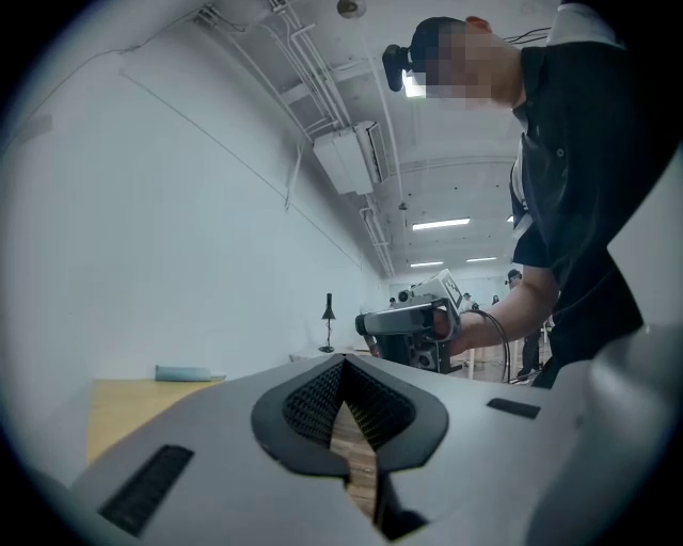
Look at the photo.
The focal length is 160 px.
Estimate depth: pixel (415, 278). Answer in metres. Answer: about 5.88m
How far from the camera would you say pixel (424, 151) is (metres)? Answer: about 2.04m
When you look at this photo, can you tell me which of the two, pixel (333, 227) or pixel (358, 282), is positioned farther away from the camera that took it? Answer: pixel (358, 282)
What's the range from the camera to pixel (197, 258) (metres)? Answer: about 0.71m
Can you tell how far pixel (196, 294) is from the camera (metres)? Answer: about 0.69m
